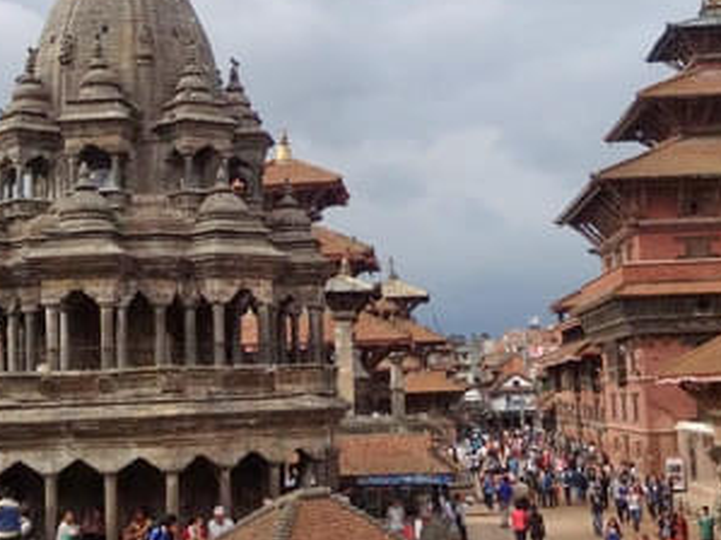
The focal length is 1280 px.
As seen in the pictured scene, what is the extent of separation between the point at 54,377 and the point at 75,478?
8.56 feet

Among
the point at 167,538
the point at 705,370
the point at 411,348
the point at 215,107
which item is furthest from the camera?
the point at 411,348

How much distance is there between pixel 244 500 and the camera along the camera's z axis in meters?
25.8

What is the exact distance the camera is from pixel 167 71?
93.9 ft

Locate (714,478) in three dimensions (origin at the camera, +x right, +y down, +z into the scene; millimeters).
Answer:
(11982, 7026, 43919)

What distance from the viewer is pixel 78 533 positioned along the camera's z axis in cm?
2418

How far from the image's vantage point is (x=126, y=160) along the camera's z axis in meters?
27.5

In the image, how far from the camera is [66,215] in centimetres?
2515

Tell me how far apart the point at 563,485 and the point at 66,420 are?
2874 centimetres

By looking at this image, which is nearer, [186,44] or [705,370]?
[186,44]

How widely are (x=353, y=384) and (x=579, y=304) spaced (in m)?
15.0

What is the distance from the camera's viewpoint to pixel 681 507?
43355 mm

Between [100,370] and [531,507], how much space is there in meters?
15.4

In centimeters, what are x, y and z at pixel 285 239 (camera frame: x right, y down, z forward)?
(-166, -68, 2842)

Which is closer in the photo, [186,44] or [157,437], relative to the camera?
[157,437]

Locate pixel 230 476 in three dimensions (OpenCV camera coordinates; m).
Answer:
(-2.50, 3.94, 24.79)

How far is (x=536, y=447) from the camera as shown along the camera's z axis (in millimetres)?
68290

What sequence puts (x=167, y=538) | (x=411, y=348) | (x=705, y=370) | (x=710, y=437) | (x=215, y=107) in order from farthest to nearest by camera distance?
(x=411, y=348)
(x=710, y=437)
(x=705, y=370)
(x=215, y=107)
(x=167, y=538)

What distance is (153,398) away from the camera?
23.9 metres

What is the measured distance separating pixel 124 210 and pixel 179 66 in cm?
409

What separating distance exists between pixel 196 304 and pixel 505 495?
18180mm

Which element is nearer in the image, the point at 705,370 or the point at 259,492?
the point at 259,492

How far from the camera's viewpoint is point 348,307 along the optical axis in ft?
162
